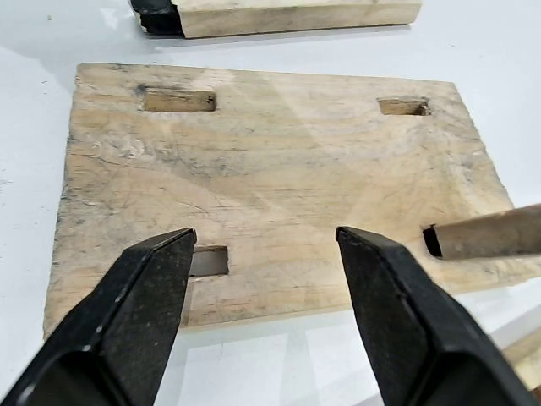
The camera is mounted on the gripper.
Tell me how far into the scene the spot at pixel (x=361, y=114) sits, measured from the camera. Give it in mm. I'd estimate 160 mm.
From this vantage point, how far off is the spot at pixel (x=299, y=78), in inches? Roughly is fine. 6 in, roughly.
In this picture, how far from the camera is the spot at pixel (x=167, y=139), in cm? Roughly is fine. 13 cm.
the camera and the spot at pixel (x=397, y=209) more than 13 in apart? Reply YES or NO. NO
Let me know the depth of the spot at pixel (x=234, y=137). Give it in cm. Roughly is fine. Depth: 14 cm.
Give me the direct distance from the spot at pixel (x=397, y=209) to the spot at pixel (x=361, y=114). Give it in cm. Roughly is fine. Around 6 cm, point to point.
